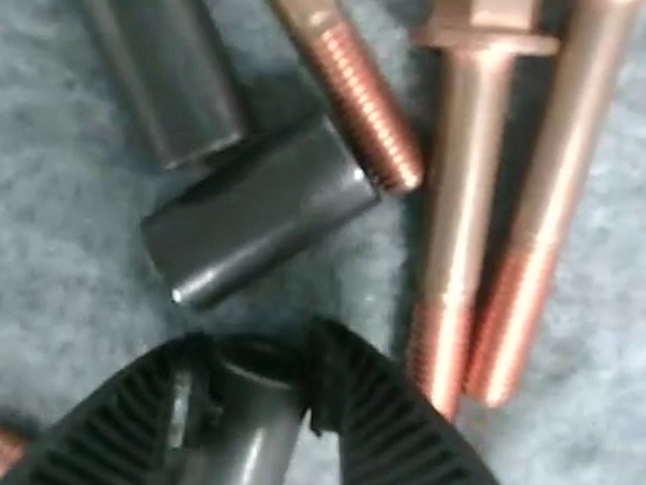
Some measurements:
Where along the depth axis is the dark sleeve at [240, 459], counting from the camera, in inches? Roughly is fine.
4
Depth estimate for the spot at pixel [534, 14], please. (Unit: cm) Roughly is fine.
9
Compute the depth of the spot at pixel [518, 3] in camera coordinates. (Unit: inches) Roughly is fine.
4
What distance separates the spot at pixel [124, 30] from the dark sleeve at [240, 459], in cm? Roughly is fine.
7
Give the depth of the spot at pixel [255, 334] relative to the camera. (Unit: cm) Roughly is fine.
12
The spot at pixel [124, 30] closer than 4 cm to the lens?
no
